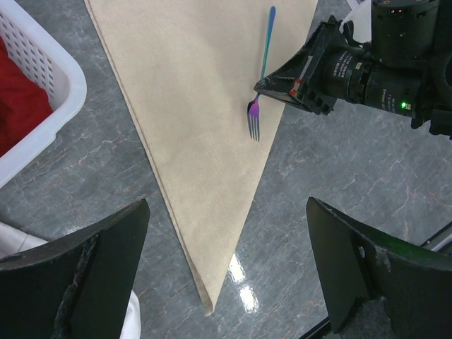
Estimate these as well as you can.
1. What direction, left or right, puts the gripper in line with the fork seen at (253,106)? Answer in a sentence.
Horizontally, the fork seen at (253,106) is offset from the gripper to the right.
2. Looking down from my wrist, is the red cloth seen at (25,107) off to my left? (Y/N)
Y
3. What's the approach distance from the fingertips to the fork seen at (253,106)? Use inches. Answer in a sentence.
To be level with the fork seen at (253,106), the gripper must still advance 10.4 in.
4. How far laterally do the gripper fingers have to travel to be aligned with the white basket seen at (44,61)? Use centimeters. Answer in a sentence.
In the left-right direction, the white basket seen at (44,61) is displaced from the claw by 17.4 cm to the left.
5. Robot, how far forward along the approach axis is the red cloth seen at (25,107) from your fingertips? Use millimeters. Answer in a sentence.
The approach-axis offset between the TCP and the red cloth seen at (25,107) is 147 mm.
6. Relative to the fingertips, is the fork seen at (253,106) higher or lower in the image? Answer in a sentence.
The fork seen at (253,106) is higher in the image.
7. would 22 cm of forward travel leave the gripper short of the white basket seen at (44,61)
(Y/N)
N
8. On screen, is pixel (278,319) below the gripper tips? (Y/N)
Y.
